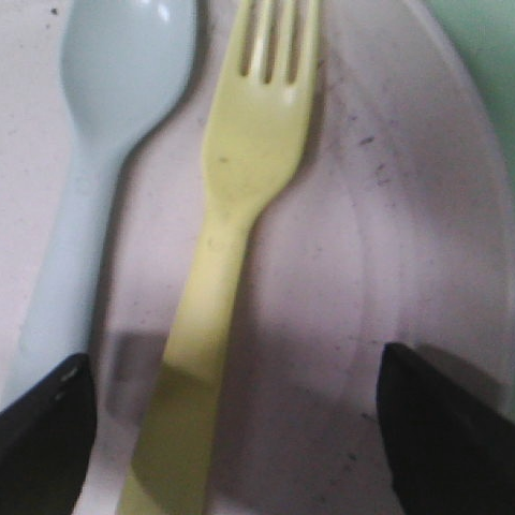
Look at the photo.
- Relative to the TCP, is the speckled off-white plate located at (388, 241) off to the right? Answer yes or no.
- yes
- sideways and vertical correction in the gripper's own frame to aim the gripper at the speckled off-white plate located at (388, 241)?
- It's 3.4 centimetres to the right and 2.7 centimetres up.
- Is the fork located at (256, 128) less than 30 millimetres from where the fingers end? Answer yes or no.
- no
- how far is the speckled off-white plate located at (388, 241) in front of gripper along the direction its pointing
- Around 2.2 centimetres to go.
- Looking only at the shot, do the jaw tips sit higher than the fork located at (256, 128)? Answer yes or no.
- No.
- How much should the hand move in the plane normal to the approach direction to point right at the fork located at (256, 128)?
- To center the fork located at (256, 128) on the tool axis, the gripper moves 0.2 centimetres to the right and 5.3 centimetres up.
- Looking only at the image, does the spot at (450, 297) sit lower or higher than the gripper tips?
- The spot at (450, 297) is higher in the image.
